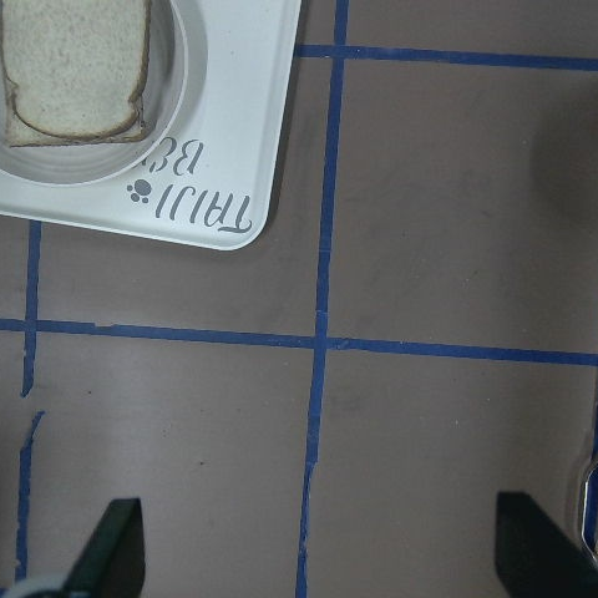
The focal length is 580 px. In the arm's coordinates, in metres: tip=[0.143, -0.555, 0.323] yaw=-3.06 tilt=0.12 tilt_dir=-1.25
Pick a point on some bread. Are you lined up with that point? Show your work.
Bread: pixel (75, 55)
Going straight down, the gripper lands at: (300, 371)
Offset right in the picture ~ -0.165 m
Offset up in the picture ~ 0.245 m
Picture right, in the arm's axes = (cos(yaw), sin(yaw)) = (cos(-3.06), sin(-3.06)) = (-0.997, -0.082)
Picture up, in the arm's axes = (-sin(yaw), cos(yaw)) = (0.082, -0.997)
Move = offset right * picture right + offset up * picture up = -0.165 * (-0.997, -0.082) + 0.245 * (0.082, -0.997) = (0.185, -0.231) m
New position = tip + move = (0.143, -0.555) + (0.185, -0.231) = (0.328, -0.786) m
Distance to move = sqrt(0.185**2 + (-0.231)**2) = 0.296 m
Lined up (within 0.02 m)? 0.296 >= 0.02, so no
